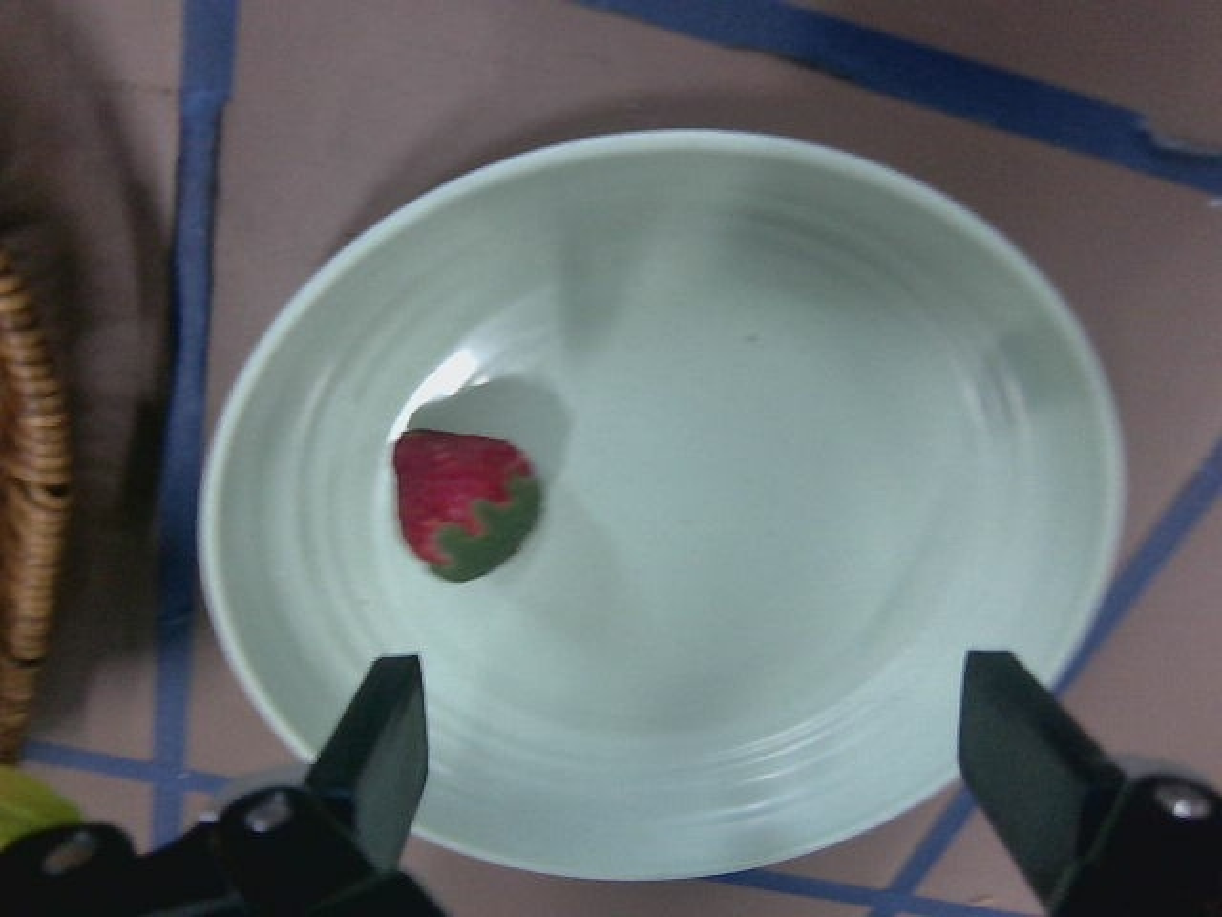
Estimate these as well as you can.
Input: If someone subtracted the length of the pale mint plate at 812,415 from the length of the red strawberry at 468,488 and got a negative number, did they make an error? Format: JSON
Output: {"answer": "no"}
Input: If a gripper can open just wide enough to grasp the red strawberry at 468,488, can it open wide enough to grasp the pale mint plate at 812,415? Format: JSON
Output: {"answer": "no"}
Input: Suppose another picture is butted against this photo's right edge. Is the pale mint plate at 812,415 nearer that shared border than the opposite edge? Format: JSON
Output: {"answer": "yes"}
